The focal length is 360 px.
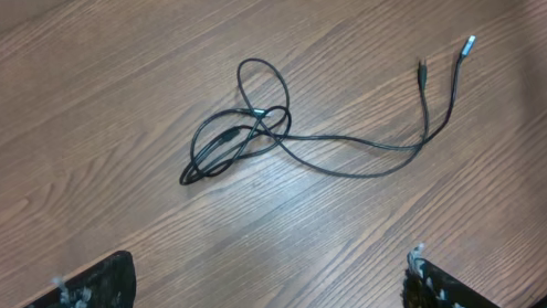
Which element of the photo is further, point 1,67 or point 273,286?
point 1,67

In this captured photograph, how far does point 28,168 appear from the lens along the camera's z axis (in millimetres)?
508

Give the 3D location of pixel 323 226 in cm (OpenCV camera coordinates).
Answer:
(6.9, 10.1, 49.9)

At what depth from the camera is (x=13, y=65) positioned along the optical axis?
1.772 feet

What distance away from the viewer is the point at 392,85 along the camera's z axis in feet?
1.789

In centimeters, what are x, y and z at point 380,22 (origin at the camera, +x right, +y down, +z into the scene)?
(17.2, -21.1, 56.9)

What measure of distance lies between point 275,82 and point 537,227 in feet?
1.412

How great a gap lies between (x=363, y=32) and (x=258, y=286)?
0.412 m

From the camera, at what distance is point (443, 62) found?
1.823 feet

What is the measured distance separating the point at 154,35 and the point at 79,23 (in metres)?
0.121

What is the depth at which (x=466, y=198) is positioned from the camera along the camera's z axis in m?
0.511

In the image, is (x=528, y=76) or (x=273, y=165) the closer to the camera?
(x=273, y=165)

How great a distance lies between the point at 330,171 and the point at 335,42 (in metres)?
0.206

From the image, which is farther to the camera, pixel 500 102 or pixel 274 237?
pixel 500 102

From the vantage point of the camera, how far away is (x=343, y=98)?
0.539 meters

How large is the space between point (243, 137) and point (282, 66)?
12.6 cm

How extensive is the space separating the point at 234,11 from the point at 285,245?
1.209 ft

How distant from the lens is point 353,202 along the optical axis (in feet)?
1.663

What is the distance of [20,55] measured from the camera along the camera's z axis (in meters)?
0.544

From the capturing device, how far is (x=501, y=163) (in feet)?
1.716

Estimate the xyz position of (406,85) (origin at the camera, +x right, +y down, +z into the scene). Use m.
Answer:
(0.203, -0.105, 0.546)
